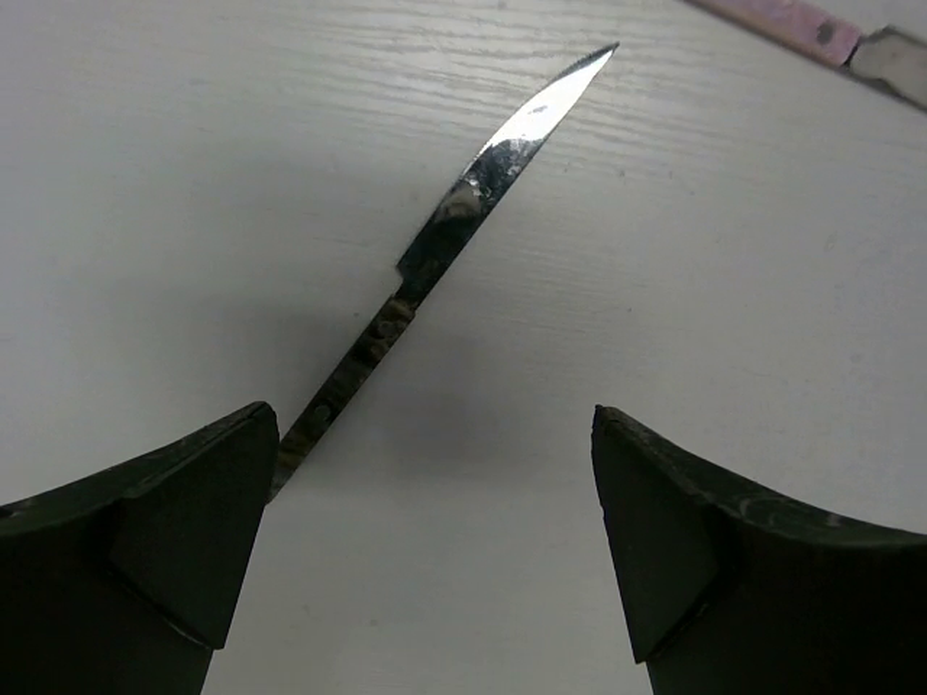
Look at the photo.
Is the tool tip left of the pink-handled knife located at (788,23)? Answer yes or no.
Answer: Yes
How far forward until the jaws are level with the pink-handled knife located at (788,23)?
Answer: 12.6 centimeters
